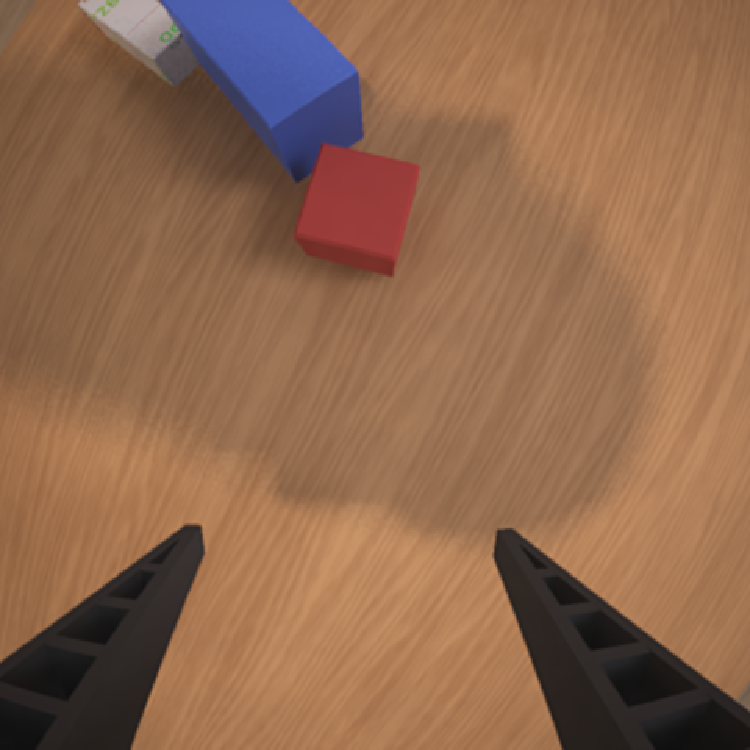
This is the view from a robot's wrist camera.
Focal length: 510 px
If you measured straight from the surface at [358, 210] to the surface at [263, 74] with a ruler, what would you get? 5.7 cm
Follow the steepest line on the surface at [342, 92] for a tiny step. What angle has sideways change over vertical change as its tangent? 0 degrees
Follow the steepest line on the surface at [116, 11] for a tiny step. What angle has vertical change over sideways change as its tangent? 0 degrees
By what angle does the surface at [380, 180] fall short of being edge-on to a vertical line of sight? 90 degrees
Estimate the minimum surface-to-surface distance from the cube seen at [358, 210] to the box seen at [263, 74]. 0.6 cm
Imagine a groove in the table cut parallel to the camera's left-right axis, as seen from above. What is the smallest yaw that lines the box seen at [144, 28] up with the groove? 43 degrees
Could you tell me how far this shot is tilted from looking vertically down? 2 degrees
